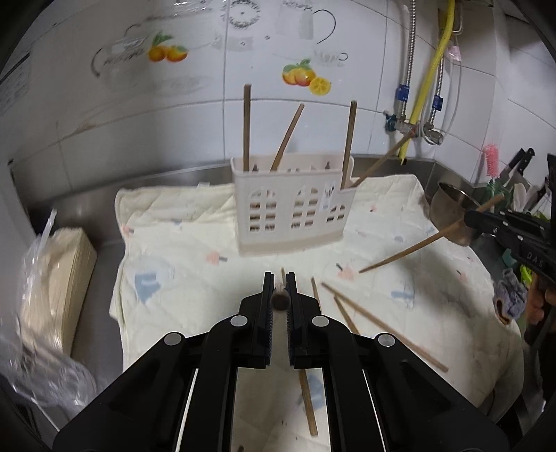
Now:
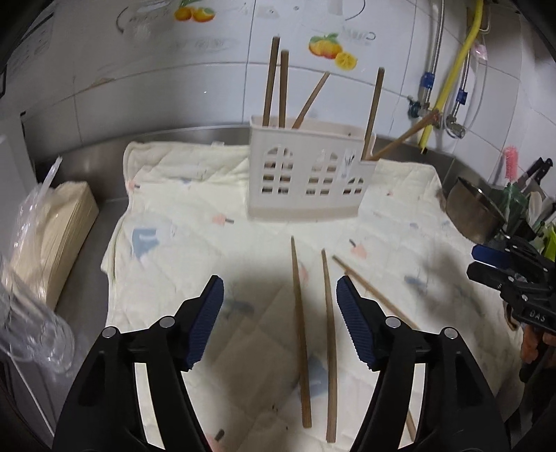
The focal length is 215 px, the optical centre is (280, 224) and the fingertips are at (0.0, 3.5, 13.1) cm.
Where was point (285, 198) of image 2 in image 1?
[272, 233]
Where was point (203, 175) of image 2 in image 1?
[193, 215]
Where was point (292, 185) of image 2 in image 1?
[277, 221]
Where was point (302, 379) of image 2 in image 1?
[304, 395]
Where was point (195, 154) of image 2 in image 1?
[183, 196]
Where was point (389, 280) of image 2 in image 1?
[376, 298]
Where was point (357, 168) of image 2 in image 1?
[338, 197]
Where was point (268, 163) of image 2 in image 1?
[253, 204]
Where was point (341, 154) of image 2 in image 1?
[320, 188]
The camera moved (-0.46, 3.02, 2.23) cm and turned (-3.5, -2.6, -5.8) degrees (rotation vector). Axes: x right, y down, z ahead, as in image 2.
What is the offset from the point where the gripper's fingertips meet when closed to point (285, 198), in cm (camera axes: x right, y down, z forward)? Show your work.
Same point in image 1: (272, 233)
Lens distortion: small
Corrected for the turn = (272, 233) rotated by (3.5, 2.6, 5.8) degrees = (282, 220)
Shift in y = 220 - 198 = 22 px
Pixels from centre = 220 - 224 = -4 px
Depth = (focal length * move down - pixels from centre * move ahead) / shift = (215 * 3.02 - (-4) * 2.23) / 22 = (649.3 - (-8.92)) / 22 = 658.22 / 22 = 29.9 cm
Right of the camera = (x - centre x) * depth / focal length = (285 - 280) * 29.9 / 215 = 0.7 cm
Down from the camera = (y - centre y) * depth / focal length = (198 - 224) * 29.9 / 215 = -3.6 cm
Offset = (right, down, depth) - fingertips = (0.7, -3.6, 29.9) - (0.0, 3.5, 13.1) = (0.7, -7.1, 16.8) cm
Between the fingers? no
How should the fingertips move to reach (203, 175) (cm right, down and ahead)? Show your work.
Same point in image 1: (193, 215)
Lens distortion: too large to triangulate
Depth ≈ 33.4 cm
Right of the camera ≈ -12.7 cm
Down from the camera ≈ -8.1 cm
Offset = (right, down, depth) - fingertips = (-12.7, -8.1, 33.4) - (0.0, 3.5, 13.1) = (-12.7, -11.6, 20.3) cm
Between the fingers? no
